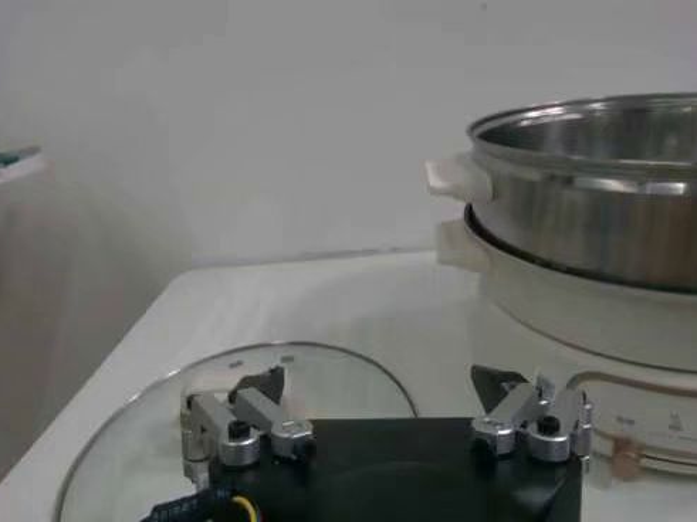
Q: Tell me the distance from the camera to the cover @ (138, 461). (Unit: cm) Answer in JSON.
A: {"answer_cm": 38}
Q: which of the steamer @ (636, 185) and the surface at (638, 156) does the camera see from farther away
Answer in JSON.
A: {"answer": "surface at (638, 156)"}
Q: Is the surface at (523, 145) in front of the surface at (324, 280), as seen from the camera? Answer in JSON.
A: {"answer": true}
Q: Depth of the surface at (6, 387) from the viewer? (Unit: cm) Answer in JSON.
A: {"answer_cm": 85}
